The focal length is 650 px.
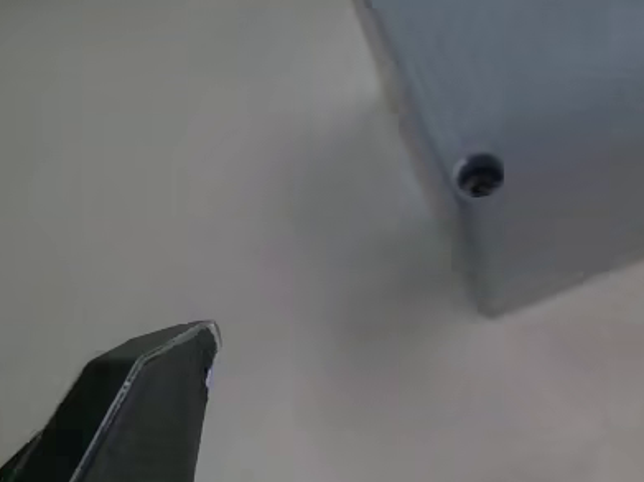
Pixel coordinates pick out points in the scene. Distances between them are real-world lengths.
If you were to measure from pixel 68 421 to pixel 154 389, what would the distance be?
12 mm

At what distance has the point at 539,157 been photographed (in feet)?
0.351

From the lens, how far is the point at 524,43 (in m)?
0.114

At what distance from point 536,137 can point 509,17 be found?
2.5 cm

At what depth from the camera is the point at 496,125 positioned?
110 millimetres

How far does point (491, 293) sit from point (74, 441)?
9.8 centimetres

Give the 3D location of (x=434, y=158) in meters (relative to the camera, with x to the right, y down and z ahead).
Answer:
(0.020, -0.014, 0.112)

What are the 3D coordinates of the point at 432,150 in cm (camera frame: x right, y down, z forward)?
(1.9, -1.6, 11.2)

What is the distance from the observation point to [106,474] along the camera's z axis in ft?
0.213

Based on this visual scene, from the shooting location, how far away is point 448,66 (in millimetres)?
117

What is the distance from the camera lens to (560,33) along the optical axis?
11.3 cm

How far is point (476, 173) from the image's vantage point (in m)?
0.110

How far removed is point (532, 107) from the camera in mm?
109

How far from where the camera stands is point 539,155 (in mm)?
107

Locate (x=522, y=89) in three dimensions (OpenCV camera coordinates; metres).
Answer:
(0.035, -0.026, 0.111)
